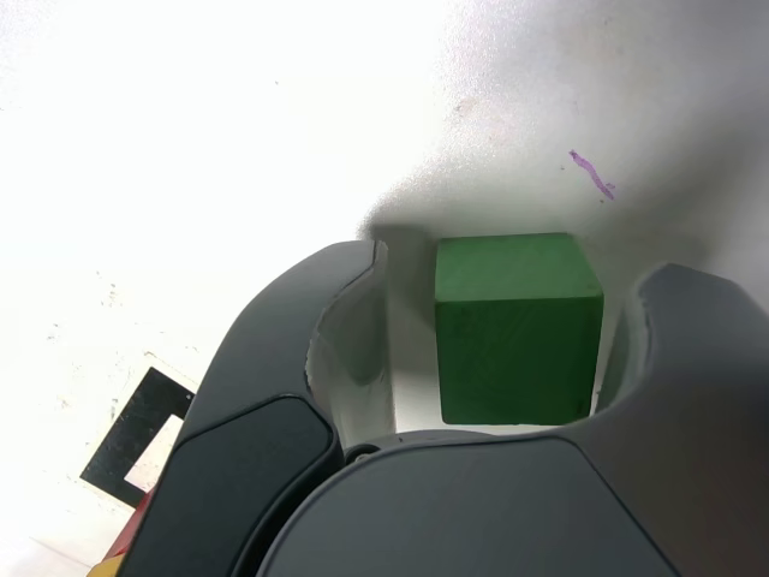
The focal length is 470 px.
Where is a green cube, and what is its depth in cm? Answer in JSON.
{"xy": [520, 331], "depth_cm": 11.5}
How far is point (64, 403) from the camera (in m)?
0.211
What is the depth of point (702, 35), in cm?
11.4
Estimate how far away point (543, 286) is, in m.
0.116
